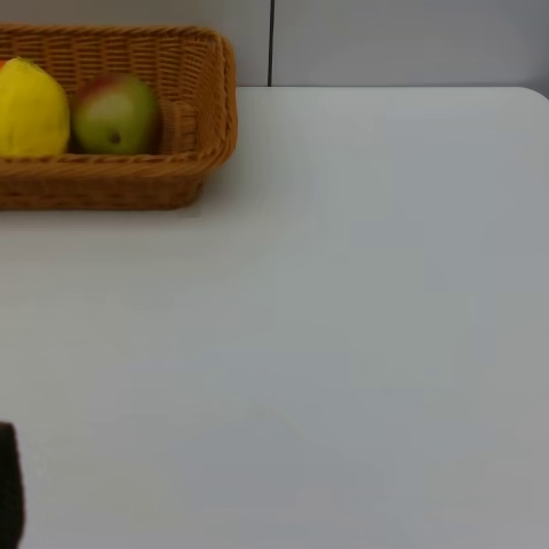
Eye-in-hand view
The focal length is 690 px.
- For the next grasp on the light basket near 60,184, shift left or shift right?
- Left
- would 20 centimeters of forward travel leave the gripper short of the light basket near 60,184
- Yes
